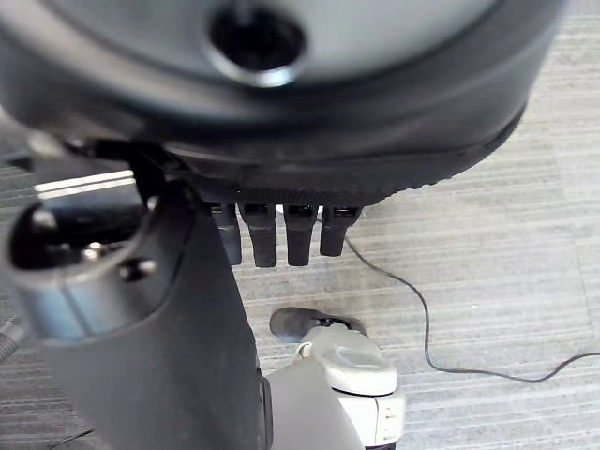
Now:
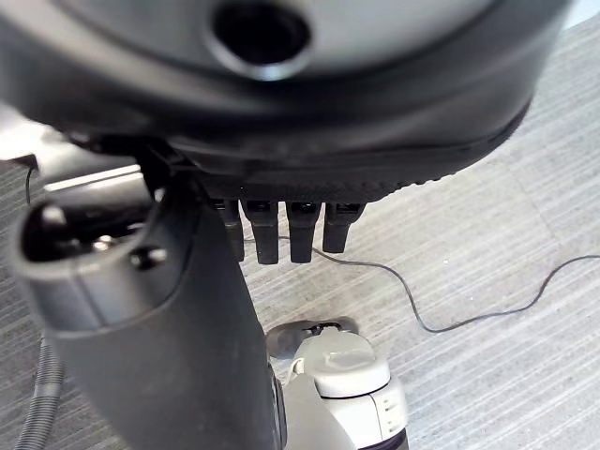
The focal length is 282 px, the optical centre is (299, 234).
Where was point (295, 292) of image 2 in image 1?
[317, 278]
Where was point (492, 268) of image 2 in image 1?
[517, 331]
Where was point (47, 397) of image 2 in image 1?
hidden
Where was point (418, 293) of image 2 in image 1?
[435, 326]
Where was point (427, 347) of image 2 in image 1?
[423, 380]
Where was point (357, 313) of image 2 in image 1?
[368, 321]
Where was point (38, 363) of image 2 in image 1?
hidden
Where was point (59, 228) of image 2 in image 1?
on the gripper
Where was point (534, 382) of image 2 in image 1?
out of view
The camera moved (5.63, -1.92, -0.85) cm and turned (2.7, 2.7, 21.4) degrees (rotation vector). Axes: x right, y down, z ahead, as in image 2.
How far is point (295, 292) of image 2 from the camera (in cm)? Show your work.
Match in image 1: (317, 278)
Lens distortion: small
With the camera's turn undone = (317, 278) rotated by (-2.7, -2.7, -21.4) degrees = (321, 284)
Disparity in x = 321 − 295 = 26 px
Pixels from centre = 321 − 299 = 22 px
Depth = (focal length × move right − pixels from centre × move ahead) ÷ disparity = (282 × 5.63 − 22 × (-0.85)) ÷ 26 = (1587.66 − (-18.7)) ÷ 26 = 1606.36 ÷ 26 = 61.8 cm
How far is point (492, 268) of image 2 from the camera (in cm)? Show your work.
Match in image 1: (517, 331)
Lens distortion: small
With the camera's turn undone = (517, 331) rotated by (-2.7, -2.7, -21.4) degrees = (521, 260)
Disparity in x = 521 − 492 = 29 px
Pixels from centre = 521 − 299 = 222 px
Depth = (focal length × move right − pixels from centre × move ahead) ÷ disparity = (282 × 5.63 − 222 × (-0.85)) ÷ 29 = (1587.66 − (-188.7)) ÷ 29 = 1776.36 ÷ 29 = 61.3 cm
